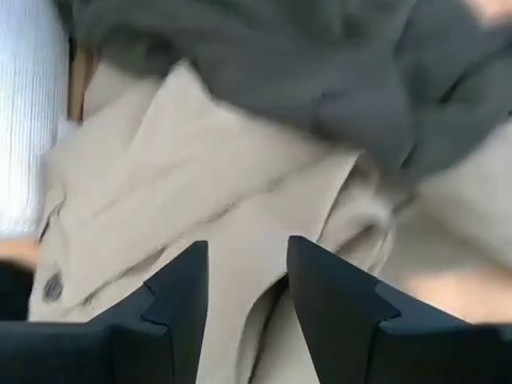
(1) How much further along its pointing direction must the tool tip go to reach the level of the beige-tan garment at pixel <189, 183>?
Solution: About 9 cm.
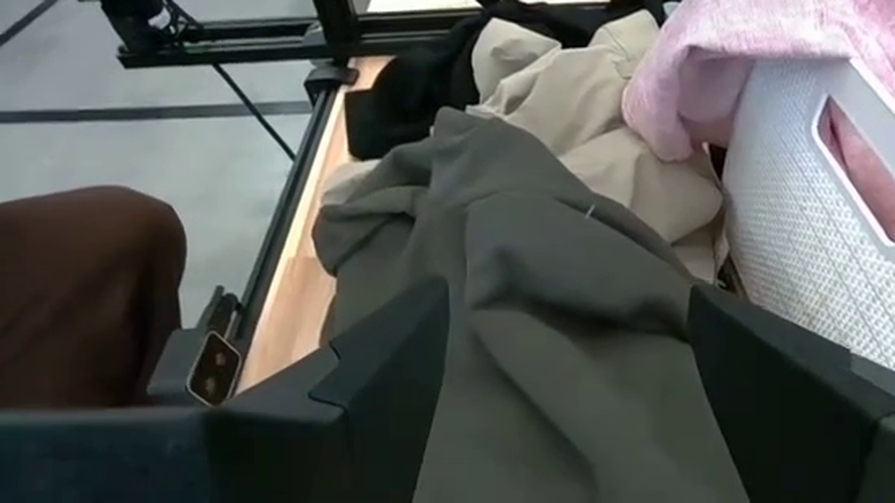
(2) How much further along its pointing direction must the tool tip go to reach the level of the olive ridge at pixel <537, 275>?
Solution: About 14 cm.
